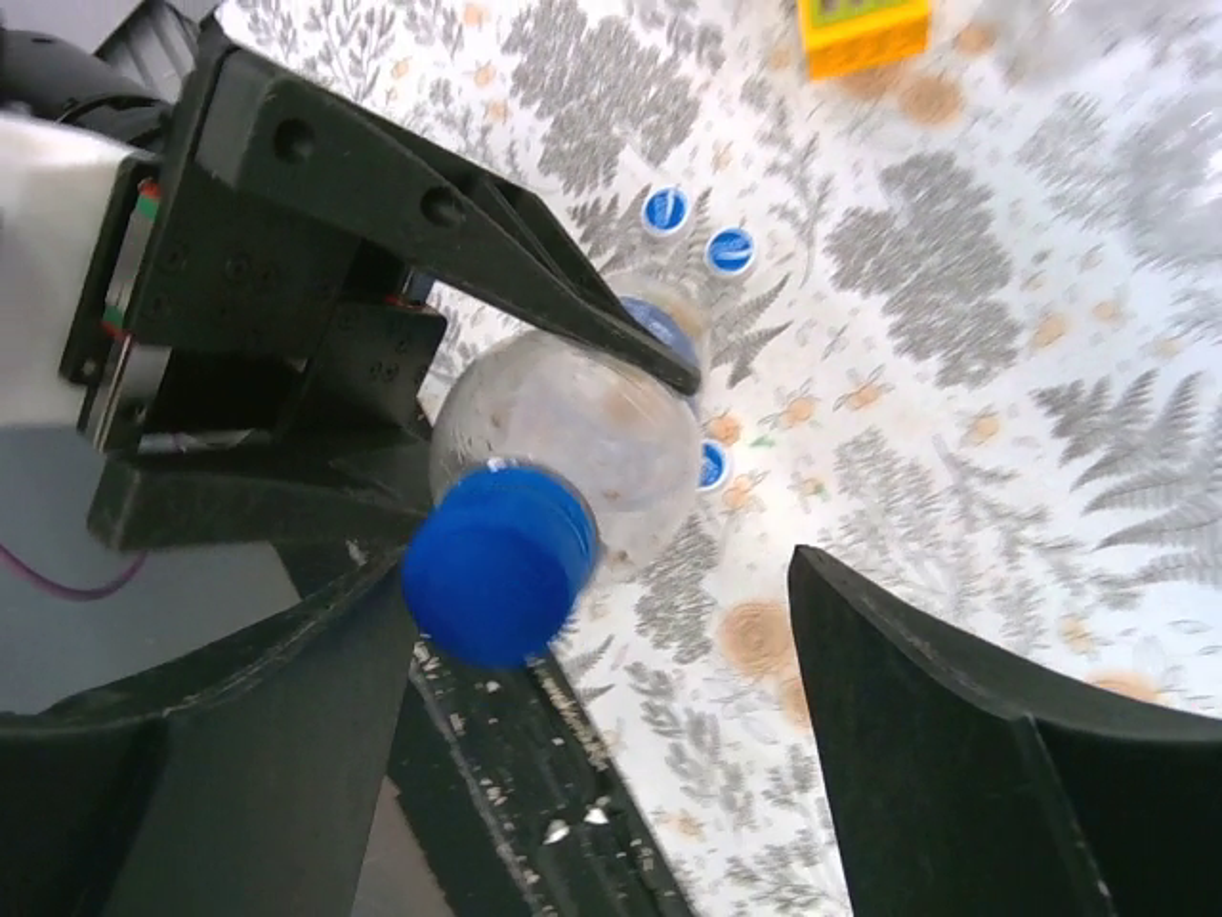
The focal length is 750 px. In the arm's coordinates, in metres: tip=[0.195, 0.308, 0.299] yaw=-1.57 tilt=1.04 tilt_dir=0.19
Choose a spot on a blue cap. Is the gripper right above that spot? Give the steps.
Blue cap: pixel (499, 564)
Where the gripper would land: (604, 563)
Error right in the image ~ -0.008 m
Error up in the image ~ 0.000 m
Image right, in the arm's axes = (cos(yaw), sin(yaw)) = (cos(-1.57), sin(-1.57)) = (0.001, -1.000)
Image up, in the arm's axes = (-sin(yaw), cos(yaw)) = (1.000, 0.001)
Move = error right * image right + error up * image up = -0.008 * (0.001, -1.000) + 0.000 * (1.000, 0.001) = (0.000, 0.008) m
Goal = tip + move = (0.195, 0.308) + (0.000, 0.008) = (0.195, 0.316) m
Distance to move = sqrt(0.000**2 + 0.008**2) = 0.008 m
Lined up (within 0.02 m)? 0.008 < 0.02, so yes
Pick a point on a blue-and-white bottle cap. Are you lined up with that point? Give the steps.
Blue-and-white bottle cap: pixel (732, 247)
Where the gripper would land: (604, 563)
Error right in the image ~ -0.013 m (measured in the arm's xy plane; from this camera angle, the point appears right of the landing spot)
Error up in the image ~ 0.179 m
Image right, in the arm's axes = (cos(yaw), sin(yaw)) = (cos(-1.57), sin(-1.57)) = (0.001, -1.000)
Image up, in the arm's axes = (-sin(yaw), cos(yaw)) = (1.000, 0.001)
Move = error right * image right + error up * image up = -0.013 * (0.001, -1.000) + 0.179 * (1.000, 0.001) = (0.179, 0.013) m
Goal = tip + move = (0.195, 0.308) + (0.179, 0.013) = (0.374, 0.321) m
Distance to move = sqrt(0.179**2 + 0.013**2) = 0.179 m
Lined up (within 0.02 m)? 0.179 >= 0.02, so no
